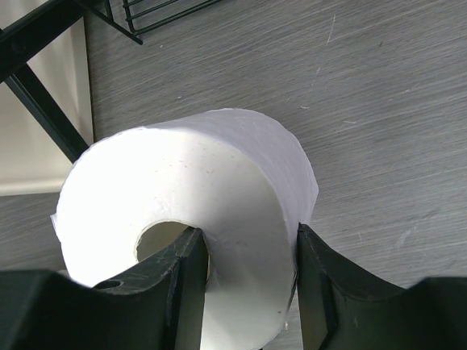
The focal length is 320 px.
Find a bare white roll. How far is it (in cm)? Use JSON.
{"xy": [224, 172], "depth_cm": 11.6}
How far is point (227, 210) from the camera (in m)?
0.121
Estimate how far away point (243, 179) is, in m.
0.116
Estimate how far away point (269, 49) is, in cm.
33.1
